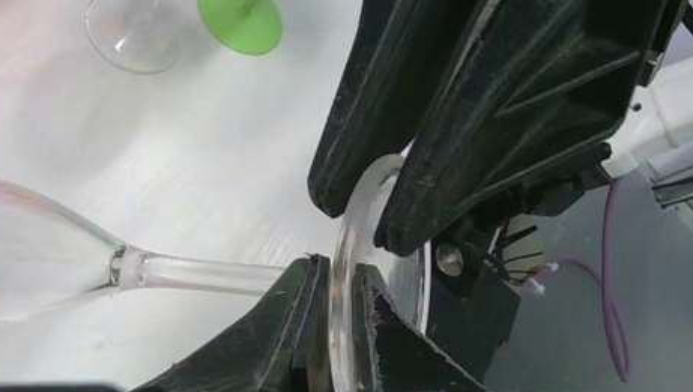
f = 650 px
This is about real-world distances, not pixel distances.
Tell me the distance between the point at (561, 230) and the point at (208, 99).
About 0.396 meters.
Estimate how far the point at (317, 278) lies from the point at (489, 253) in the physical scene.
Roughly 0.493 meters.
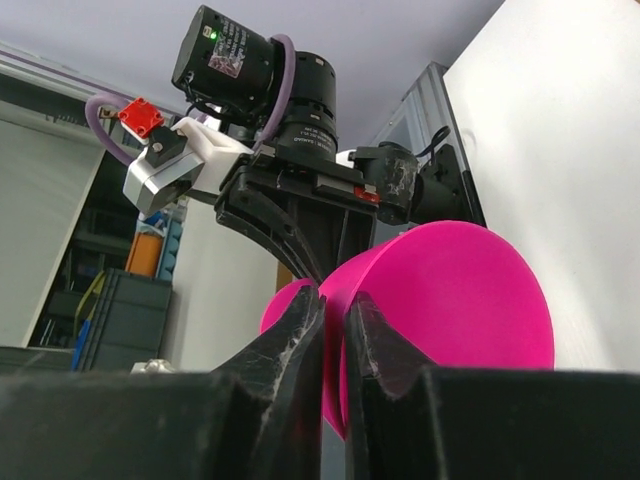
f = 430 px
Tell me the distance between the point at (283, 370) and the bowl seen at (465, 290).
About 0.096 meters.
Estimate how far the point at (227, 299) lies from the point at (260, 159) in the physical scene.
Roughly 2.402 meters.
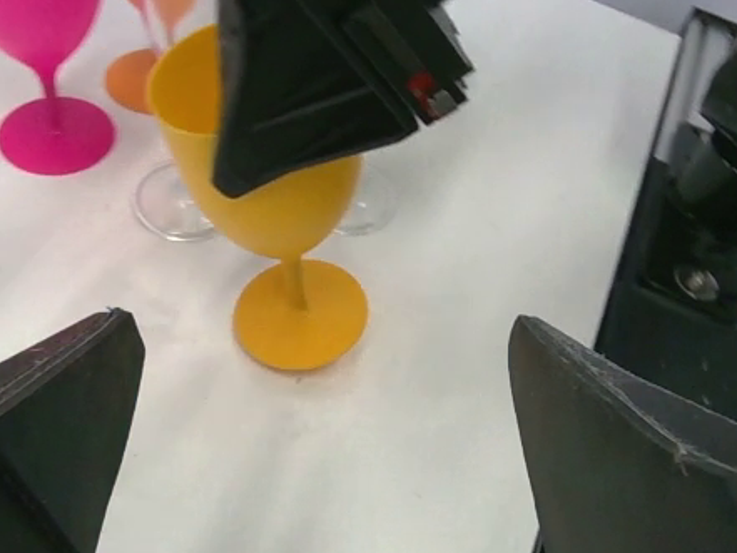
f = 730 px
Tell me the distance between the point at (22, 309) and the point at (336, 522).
About 0.203 meters.
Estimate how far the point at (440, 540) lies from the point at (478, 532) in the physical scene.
Roughly 0.021 meters.
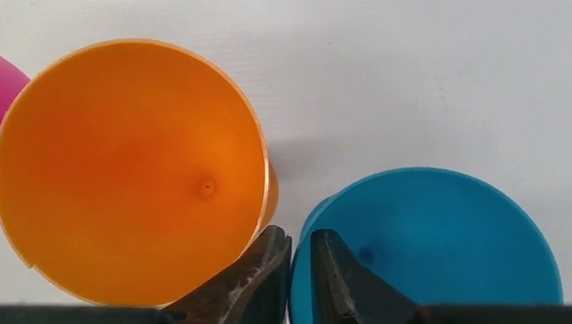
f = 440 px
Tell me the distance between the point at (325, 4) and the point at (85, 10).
About 0.169 meters.
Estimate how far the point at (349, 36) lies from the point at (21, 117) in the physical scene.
Roughly 0.227 meters.
